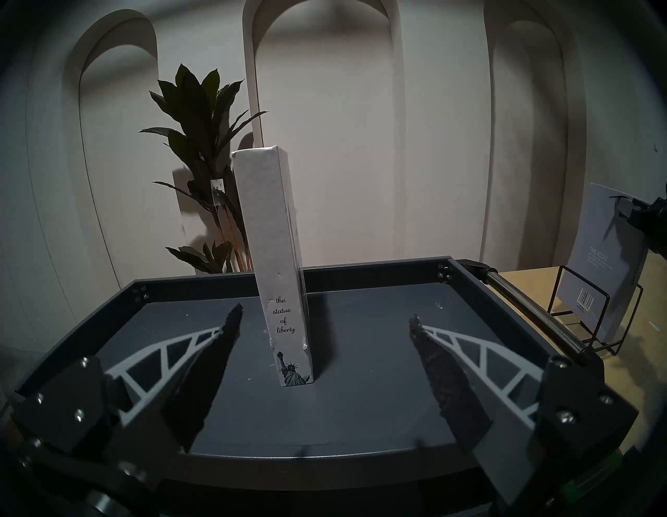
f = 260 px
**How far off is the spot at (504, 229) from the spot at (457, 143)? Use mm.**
I'd say 770 millimetres.

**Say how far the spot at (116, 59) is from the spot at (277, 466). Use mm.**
Roughly 2175 millimetres in a straight line.

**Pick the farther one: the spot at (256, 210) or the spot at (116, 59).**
The spot at (116, 59) is deeper.

